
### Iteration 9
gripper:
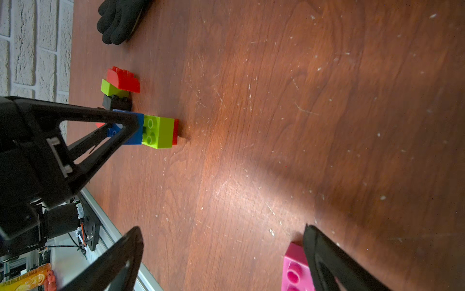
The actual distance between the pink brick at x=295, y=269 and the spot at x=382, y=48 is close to 14.1 centimetres.
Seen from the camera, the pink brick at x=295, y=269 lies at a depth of 10.7 centimetres.

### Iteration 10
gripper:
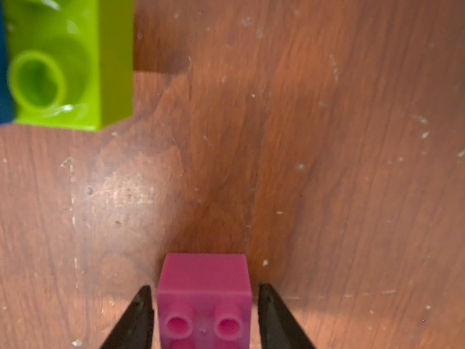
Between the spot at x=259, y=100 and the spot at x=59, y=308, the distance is 11.7 centimetres.
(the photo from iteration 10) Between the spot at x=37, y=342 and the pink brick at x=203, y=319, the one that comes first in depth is the pink brick at x=203, y=319.
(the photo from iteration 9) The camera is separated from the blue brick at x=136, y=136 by 17.9 centimetres.
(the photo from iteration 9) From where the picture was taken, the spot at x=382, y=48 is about 10.0 centimetres away.
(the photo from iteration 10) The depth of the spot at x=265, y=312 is 9.1 centimetres.
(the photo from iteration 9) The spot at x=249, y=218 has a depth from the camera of 15.2 centimetres.
